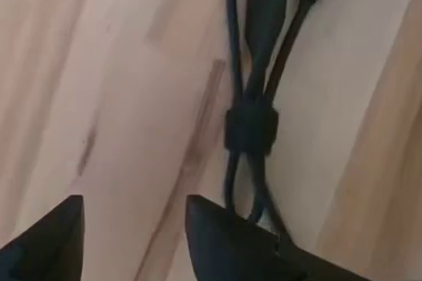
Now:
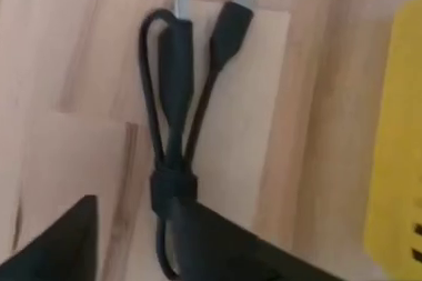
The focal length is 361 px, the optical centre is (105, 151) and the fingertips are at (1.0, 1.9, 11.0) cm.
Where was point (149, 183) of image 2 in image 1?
[225, 120]
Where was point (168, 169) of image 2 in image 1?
[246, 104]
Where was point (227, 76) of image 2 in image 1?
[324, 11]
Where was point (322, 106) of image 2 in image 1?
out of view
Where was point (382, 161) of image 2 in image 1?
out of view
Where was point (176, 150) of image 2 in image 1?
[257, 84]
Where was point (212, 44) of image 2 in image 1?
out of view
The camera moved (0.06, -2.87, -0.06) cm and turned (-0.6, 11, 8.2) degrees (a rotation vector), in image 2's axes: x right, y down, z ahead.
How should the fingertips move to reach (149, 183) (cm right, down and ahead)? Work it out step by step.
Match in image 1: (225, 120)
Lens distortion: small
Corrected for the turn = (225, 120) rotated by (0.6, -11, -8.2) degrees = (147, 106)
Disparity in y = 106 - 183 = -77 px
Pixels from centre = 106 - 151 = -45 px
Depth = (focal length * move down - pixels from centre * move ahead) / disparity = (361 * (-2.87) - (-45) * (-0.06)) / (-77) = (-1036.07 - 2.7) / (-77) = -1038.77 / (-77) = 13.5 cm
Right of the camera = (x - centre x) * depth / focal length = (149 - 105) * 13.5 / 361 = 1.6 cm
Down from the camera = (y - centre y) * depth / focal length = (183 - 151) * 13.5 / 361 = 1.2 cm
From the fingertips = (right, down, depth) - fingertips = (1.6, 1.2, 13.5) - (1.0, 1.9, 11.0) = (0.6, -0.7, 2.5) cm
If I closed now, would that point be between the fingertips? no
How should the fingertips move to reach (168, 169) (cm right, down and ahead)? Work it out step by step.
Match in image 1: (246, 104)
Lens distortion: small
Corrected for the turn = (246, 104) rotated by (0.6, -11, -8.2) degrees = (163, 89)
Disparity in y = 89 - 169 = -80 px
Pixels from centre = 89 - 151 = -62 px
Depth = (focal length * move down - pixels from centre * move ahead) / disparity = (361 * (-2.87) - (-62) * (-0.06)) / (-80) = (-1036.07 - 3.72) / (-80) = -1039.79 / (-80) = 13.0 cm
Right of the camera = (x - centre x) * depth / focal length = (168 - 105) * 13.0 / 361 = 2.3 cm
Down from the camera = (y - centre y) * depth / focal length = (169 - 151) * 13.0 / 361 = 0.6 cm
From the fingertips = (right, down, depth) - fingertips = (2.3, 0.6, 13.0) - (1.0, 1.9, 11.0) = (1.3, -1.3, 2.0) cm
If I closed now, would that point be between the fingertips? no
